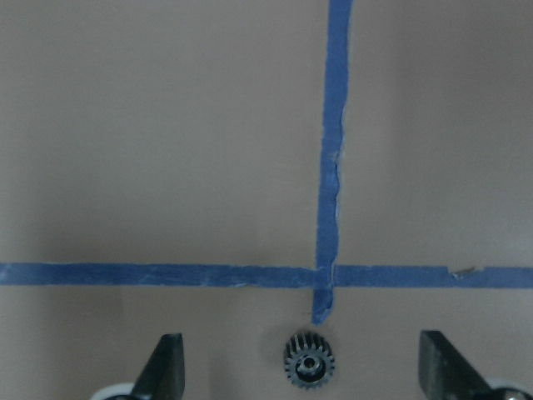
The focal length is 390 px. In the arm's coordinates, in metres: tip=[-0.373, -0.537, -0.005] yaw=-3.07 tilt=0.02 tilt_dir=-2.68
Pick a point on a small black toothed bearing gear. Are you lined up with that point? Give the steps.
Small black toothed bearing gear: at (310, 362)
Where the gripper would land: (296, 326)
Error right in the image ≈ 0.006 m
Error up in the image ≈ -0.016 m
Image right, in the arm's axes = (cos(yaw), sin(yaw)) = (cos(-3.07), sin(-3.07)) = (-0.997, -0.072)
Image up, in the arm's axes = (-sin(yaw), cos(yaw)) = (0.072, -0.997)
Move = error right * image right + error up * image up = 0.006 * (-0.997, -0.072) + (-0.016) * (0.072, -0.997) = (-0.007, 0.016) m
Target = tip + move = (-0.373, -0.537) + (-0.007, 0.016) = (-0.380, -0.521) m
Length of the move = sqrt((-0.007)^2 + 0.016^2) = 0.017 m
Lined up (within 0.02 m)? 0.017 < 0.02, so yes
